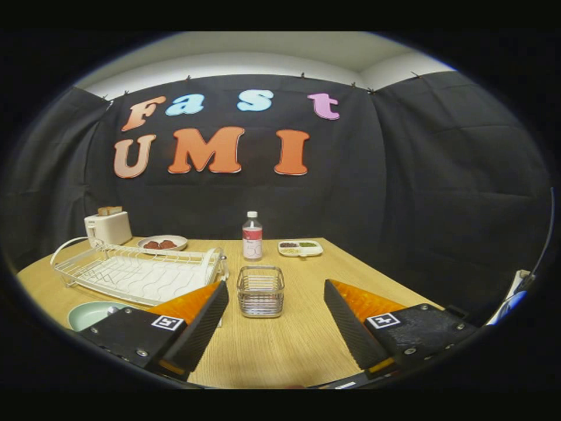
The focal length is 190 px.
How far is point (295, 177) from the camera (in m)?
0.840
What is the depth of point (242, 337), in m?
0.243
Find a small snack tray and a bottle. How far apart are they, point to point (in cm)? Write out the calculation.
Small snack tray: at (300, 248), depth: about 67.7 cm
Bottle: at (252, 236), depth: about 57.0 cm
Difference in the image plane: about 17.6 cm
Depth difference = 67.7 - 57.0 = 10.7 cm
Total distance = sqrt(difference in the image plane^2 + depth difference^2) = sqrt(17.6^2 + 10.7^2) = 20.6 cm
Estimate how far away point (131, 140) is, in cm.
73.7
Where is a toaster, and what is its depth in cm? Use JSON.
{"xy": [108, 227], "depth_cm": 53.7}
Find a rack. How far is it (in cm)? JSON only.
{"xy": [137, 272], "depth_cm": 41.2}
